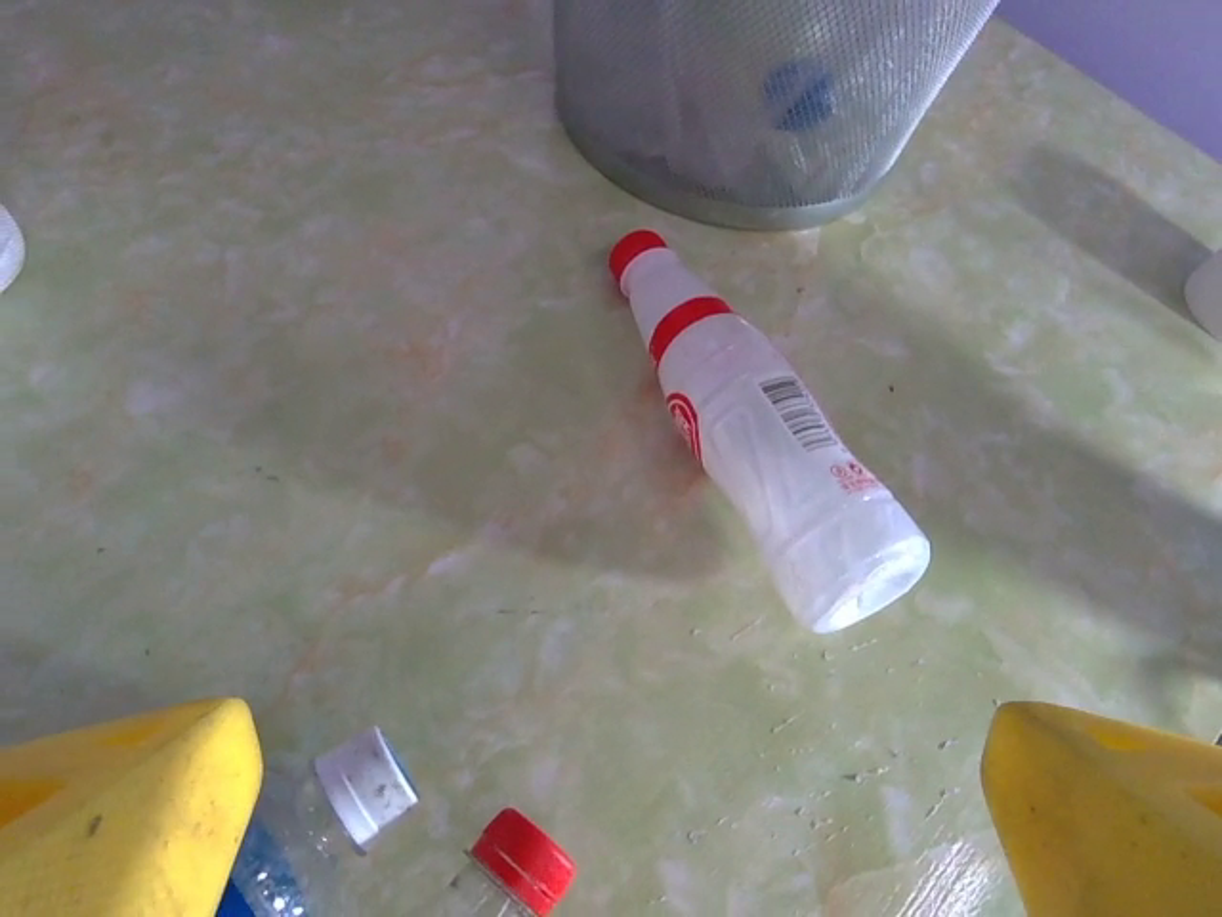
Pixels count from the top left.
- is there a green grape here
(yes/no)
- No
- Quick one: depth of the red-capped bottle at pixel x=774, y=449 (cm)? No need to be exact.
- 29 centimeters
